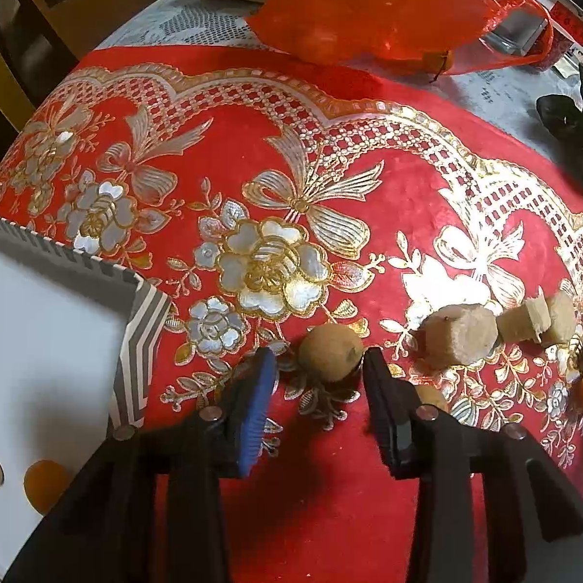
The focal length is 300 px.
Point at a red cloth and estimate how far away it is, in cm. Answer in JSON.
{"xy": [206, 169], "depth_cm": 14.7}
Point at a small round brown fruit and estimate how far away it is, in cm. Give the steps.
Location: (331, 351)
Endpoints: (306, 336), (355, 367)
Size in pixels = √((355 - 306)² + (367 - 336)²) = 58 px
Real size ≈ 2.3 cm
Depth = focal length × real size / size in pixels = 300 × 2.3 / 58 = 11.9 cm
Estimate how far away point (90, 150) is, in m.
0.14
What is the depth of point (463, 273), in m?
0.15
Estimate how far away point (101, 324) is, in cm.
11.6
